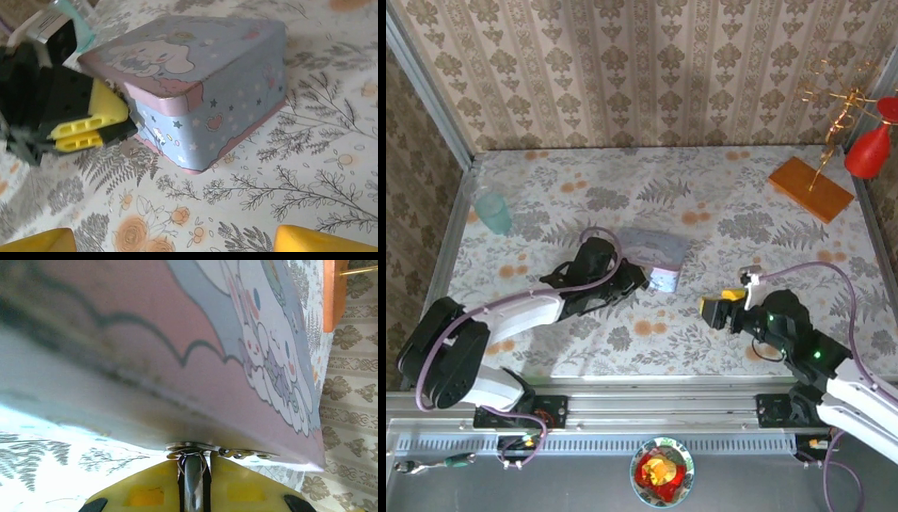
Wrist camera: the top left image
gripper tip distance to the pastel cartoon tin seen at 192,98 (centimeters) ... 11
